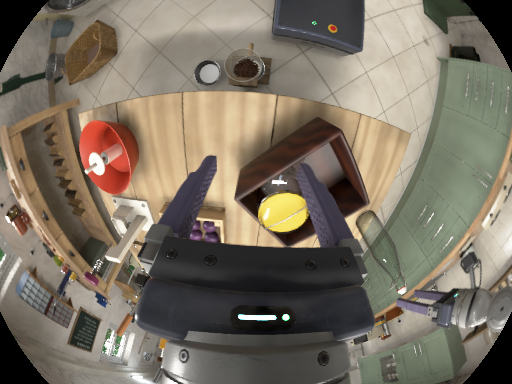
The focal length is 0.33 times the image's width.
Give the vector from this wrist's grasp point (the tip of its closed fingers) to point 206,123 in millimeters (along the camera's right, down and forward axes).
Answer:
(-100, -110, 143)

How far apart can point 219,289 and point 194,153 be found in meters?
0.34

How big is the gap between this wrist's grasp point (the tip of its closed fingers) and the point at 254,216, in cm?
14.7

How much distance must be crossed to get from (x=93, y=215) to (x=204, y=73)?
183.7 centimetres

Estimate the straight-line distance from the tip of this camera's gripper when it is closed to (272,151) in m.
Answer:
0.16

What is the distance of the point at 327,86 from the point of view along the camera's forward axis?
89.5 centimetres

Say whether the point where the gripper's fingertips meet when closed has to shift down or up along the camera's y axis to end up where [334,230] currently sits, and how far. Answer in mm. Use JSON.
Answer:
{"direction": "down", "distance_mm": 47}

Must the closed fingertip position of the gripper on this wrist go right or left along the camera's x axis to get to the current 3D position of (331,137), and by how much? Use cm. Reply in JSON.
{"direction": "right", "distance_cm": 10.4}

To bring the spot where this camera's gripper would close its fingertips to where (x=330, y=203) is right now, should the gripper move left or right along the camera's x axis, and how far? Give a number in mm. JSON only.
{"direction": "right", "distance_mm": 49}

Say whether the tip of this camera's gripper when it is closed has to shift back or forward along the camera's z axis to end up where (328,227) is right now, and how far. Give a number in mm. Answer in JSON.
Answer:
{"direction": "back", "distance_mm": 75}

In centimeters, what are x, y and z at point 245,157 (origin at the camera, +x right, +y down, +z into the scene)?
(-2.2, -7.2, 35.1)

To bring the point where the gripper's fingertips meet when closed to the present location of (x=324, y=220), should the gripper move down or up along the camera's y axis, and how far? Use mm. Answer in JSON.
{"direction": "down", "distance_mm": 43}

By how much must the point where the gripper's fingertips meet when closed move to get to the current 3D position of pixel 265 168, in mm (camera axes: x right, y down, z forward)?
(14, -13, 113)

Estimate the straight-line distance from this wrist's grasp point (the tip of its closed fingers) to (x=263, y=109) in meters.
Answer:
0.18

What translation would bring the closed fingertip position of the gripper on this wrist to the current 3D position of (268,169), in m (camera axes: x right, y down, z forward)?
(0.018, -0.010, 0.102)

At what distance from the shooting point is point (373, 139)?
0.32 meters

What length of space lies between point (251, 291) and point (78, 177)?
2011 millimetres

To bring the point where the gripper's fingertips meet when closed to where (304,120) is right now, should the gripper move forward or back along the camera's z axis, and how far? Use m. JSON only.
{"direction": "forward", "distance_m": 0.138}

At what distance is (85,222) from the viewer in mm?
1354

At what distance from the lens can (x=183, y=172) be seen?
1.217ft
